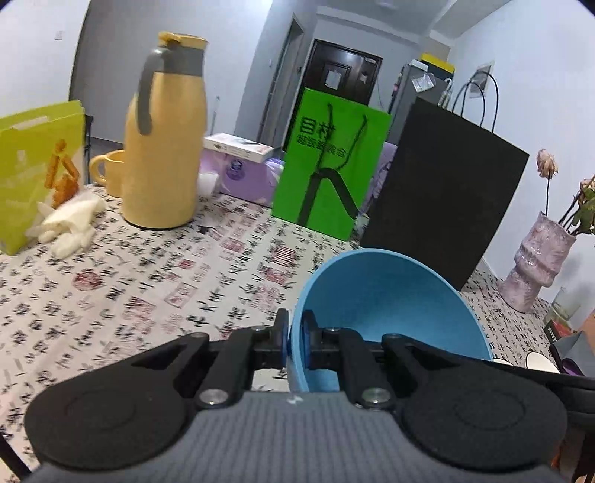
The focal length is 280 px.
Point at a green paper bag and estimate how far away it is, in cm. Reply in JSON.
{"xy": [337, 136], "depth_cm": 50.6}
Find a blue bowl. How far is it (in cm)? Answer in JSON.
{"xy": [375, 292], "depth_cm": 20.1}
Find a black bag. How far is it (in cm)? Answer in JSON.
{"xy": [453, 177], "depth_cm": 46.9}
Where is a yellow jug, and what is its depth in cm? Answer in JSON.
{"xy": [166, 119], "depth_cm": 34.7}
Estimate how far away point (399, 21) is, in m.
3.008
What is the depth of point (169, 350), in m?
0.081
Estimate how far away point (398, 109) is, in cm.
270.8
